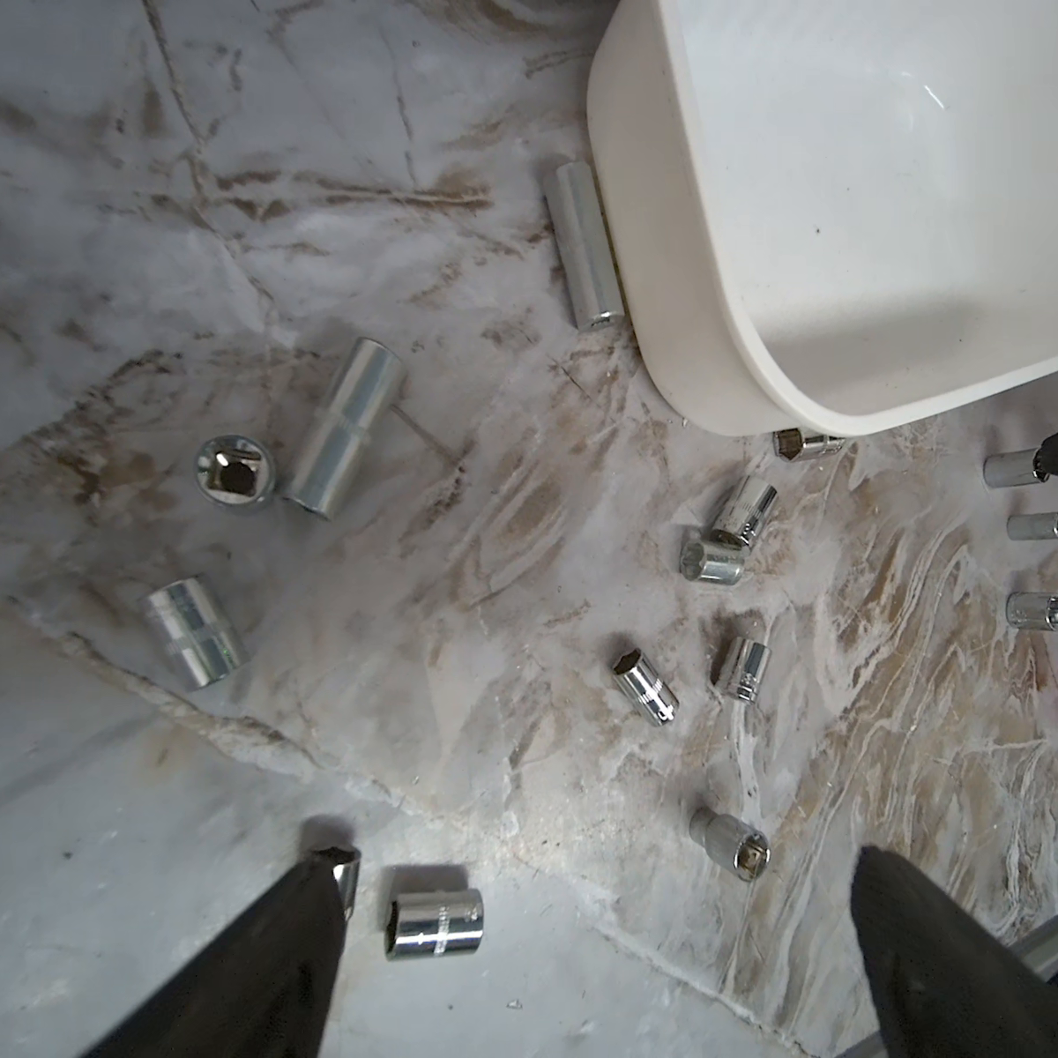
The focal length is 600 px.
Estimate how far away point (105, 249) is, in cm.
14.9
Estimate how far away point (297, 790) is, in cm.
16.7
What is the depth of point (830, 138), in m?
0.267
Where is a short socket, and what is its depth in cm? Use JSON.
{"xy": [435, 926], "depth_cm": 17.0}
